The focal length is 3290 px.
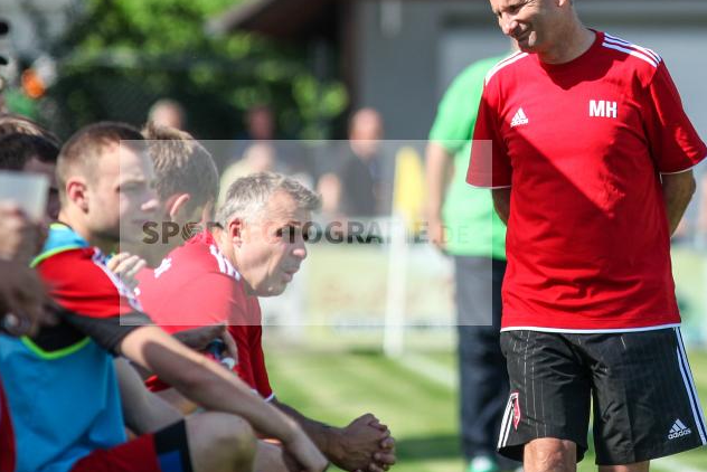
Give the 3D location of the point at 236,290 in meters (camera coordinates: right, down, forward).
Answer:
(-0.36, 0.16, 9.99)

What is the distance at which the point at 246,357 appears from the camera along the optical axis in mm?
10254

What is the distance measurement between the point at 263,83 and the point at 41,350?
39.6 meters

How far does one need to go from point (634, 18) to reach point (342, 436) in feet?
145

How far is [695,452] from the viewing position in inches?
785

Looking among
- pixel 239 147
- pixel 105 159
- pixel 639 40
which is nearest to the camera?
pixel 105 159

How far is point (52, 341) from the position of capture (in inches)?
337

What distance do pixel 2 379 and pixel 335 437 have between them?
1390 mm

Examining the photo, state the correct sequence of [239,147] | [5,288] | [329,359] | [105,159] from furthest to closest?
[239,147]
[329,359]
[105,159]
[5,288]

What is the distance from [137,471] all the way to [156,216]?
1.82 meters

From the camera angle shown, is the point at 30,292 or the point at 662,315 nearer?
the point at 30,292

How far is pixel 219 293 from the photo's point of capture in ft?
32.3

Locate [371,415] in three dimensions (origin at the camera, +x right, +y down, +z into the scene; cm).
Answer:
(6, 55, 1006)

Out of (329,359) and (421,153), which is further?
(421,153)

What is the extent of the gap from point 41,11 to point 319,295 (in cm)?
1459

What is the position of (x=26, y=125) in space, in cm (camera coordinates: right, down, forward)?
(-103, -35, 1029)

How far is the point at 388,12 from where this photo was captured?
53010mm

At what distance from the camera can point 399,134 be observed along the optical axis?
52.2m

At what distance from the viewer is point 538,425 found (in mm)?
10745

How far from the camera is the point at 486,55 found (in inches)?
2078

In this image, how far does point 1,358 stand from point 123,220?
1.13 meters

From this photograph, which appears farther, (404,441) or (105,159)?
(404,441)

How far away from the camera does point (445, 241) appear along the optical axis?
1832 cm
